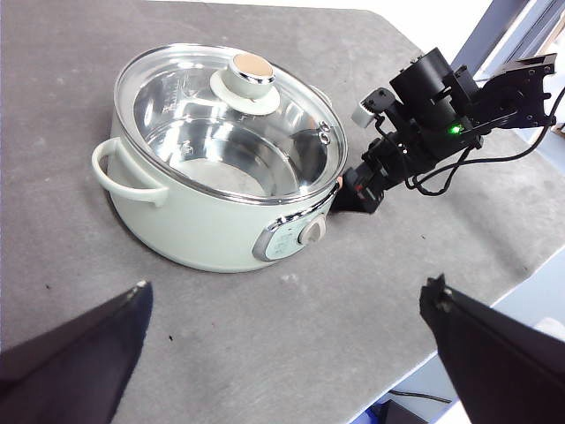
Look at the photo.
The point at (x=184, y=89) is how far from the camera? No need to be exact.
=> about 45 centimeters
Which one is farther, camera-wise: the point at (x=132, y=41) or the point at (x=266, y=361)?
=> the point at (x=132, y=41)
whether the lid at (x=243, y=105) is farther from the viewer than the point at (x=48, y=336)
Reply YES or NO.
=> YES
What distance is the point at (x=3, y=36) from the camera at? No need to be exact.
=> about 58 centimeters
